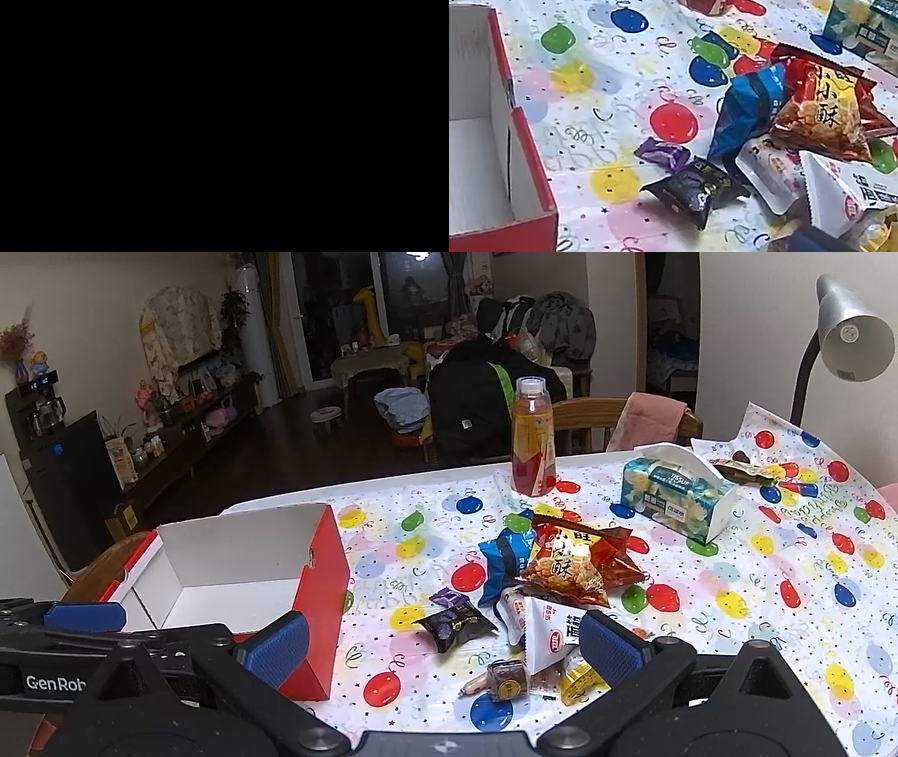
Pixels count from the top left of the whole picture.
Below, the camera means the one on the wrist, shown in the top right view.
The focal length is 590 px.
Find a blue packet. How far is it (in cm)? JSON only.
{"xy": [743, 109], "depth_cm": 45.7}
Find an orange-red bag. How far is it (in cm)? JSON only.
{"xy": [822, 109], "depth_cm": 45.3}
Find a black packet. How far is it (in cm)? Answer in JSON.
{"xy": [695, 187], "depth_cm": 42.0}
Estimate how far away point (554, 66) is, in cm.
56.8
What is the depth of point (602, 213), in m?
0.428
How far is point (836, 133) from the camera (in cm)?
45.2
